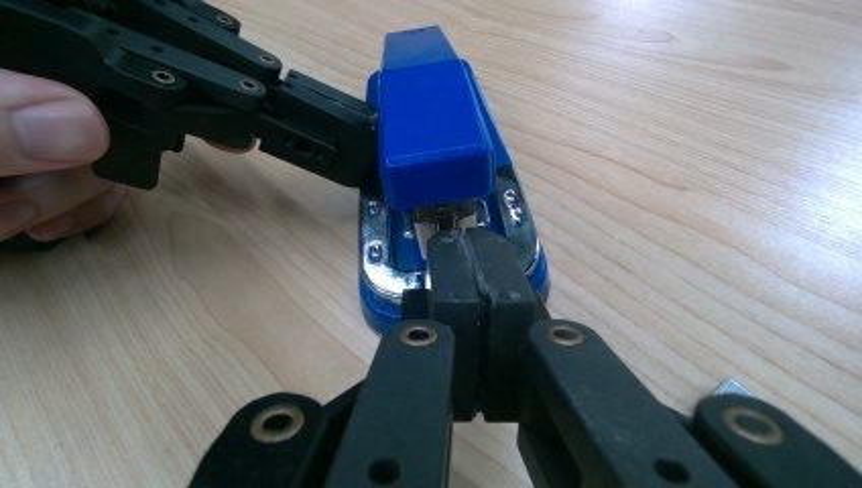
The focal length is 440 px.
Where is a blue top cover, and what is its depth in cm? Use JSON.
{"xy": [436, 147], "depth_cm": 8.7}
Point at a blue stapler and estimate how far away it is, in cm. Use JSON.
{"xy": [448, 188], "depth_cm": 8.6}
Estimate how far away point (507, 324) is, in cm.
7.2
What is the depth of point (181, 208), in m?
0.180
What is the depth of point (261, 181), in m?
0.184
